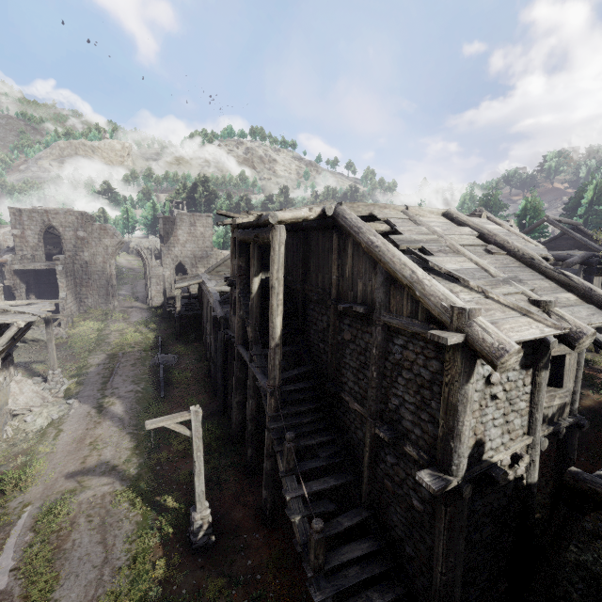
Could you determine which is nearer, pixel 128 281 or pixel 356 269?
pixel 356 269

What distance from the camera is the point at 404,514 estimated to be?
7438 mm

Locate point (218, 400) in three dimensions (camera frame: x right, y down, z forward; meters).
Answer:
(-4.60, 5.54, 16.81)

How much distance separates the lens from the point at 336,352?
10.2m

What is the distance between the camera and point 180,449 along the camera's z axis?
46.3 ft

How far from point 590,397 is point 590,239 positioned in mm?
21510

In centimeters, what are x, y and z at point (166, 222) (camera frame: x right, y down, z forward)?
(-1801, -1048, 4016)

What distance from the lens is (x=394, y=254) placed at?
297 inches

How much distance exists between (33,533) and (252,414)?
793cm

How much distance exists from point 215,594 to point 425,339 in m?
9.26

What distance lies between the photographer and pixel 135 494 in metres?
11.6

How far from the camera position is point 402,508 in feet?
24.6

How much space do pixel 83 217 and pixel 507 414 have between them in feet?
127

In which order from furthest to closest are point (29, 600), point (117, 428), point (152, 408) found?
point (152, 408)
point (117, 428)
point (29, 600)

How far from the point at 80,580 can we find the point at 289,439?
733 cm

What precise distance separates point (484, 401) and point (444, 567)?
11.8 ft

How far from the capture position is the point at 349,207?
972 cm

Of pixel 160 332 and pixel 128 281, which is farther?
pixel 128 281

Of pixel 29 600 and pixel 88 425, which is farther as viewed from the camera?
pixel 88 425

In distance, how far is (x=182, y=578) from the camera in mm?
8898

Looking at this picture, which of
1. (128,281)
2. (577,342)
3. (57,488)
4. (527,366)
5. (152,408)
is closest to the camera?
(577,342)

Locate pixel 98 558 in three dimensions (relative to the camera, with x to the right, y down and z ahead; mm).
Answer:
(-6277, 7966, 9320)

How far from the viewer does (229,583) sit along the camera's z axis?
8.88 m
